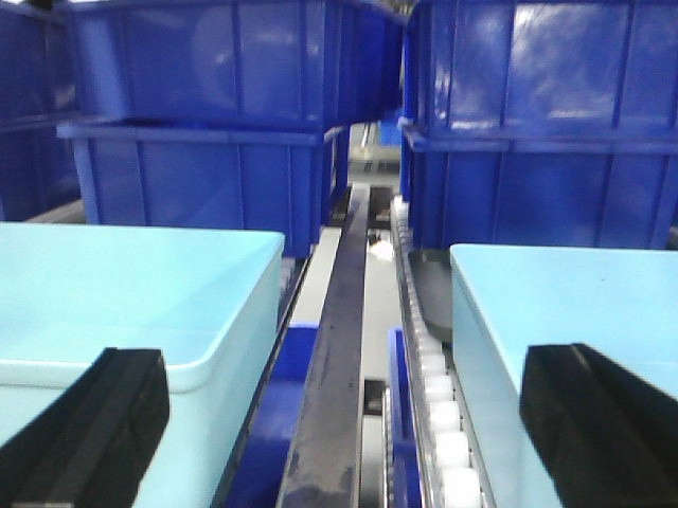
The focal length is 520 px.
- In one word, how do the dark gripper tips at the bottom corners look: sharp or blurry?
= blurry
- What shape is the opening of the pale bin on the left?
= roughly rectangular
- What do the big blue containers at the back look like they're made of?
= plastic
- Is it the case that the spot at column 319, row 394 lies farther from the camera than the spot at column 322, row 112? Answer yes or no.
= no
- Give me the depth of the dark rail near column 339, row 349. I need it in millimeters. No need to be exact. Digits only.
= 455
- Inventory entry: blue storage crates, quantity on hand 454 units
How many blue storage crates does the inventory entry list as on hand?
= 454 units
